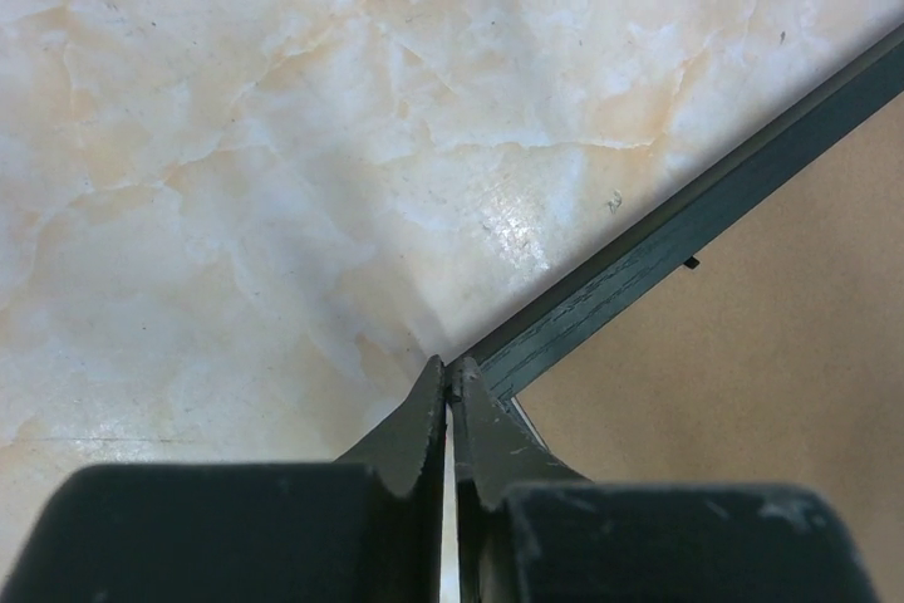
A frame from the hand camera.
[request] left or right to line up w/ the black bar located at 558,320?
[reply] Right
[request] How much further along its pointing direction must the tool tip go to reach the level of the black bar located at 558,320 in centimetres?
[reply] ~1.8 centimetres
